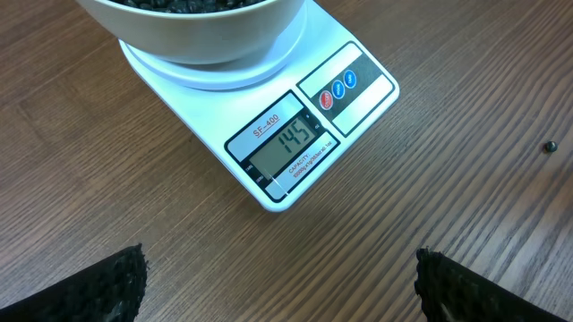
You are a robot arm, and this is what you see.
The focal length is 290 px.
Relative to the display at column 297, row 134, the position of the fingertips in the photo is lower.
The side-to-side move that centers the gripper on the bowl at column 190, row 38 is 5cm left.
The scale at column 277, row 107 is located 14cm from the end effector's fingertips.
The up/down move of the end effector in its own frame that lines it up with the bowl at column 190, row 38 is 6cm up.
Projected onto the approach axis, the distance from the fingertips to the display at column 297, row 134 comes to 13cm.
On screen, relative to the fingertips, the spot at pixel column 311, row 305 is lower.
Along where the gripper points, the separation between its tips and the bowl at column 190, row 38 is 9cm.
